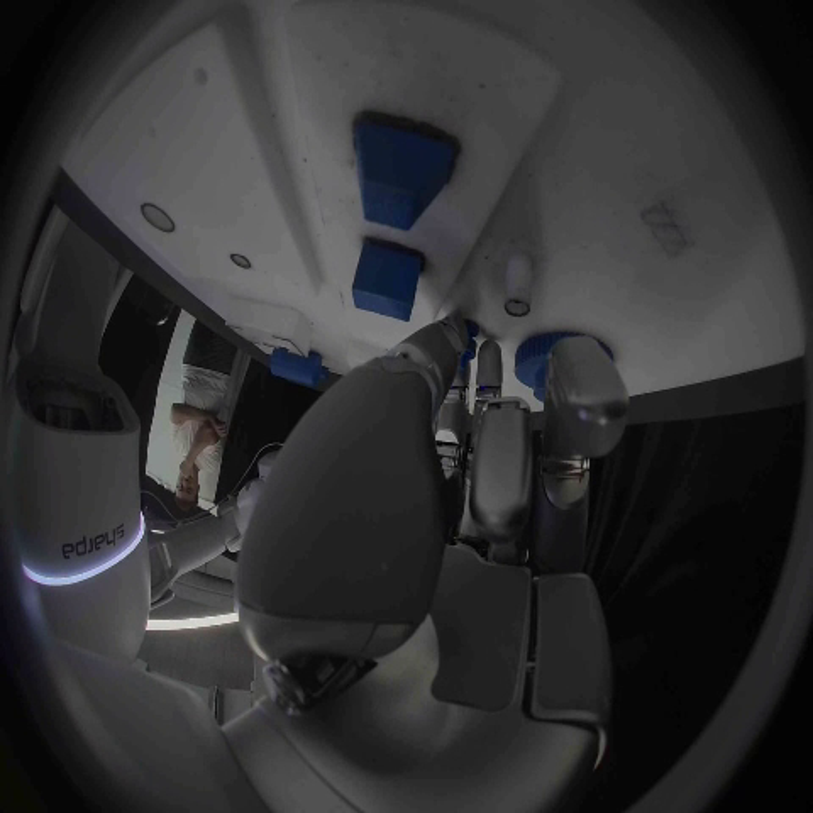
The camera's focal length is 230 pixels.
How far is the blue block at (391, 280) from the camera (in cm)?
7.4
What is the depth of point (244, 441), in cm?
106.7
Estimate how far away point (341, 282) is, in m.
0.100
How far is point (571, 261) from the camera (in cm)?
6.5
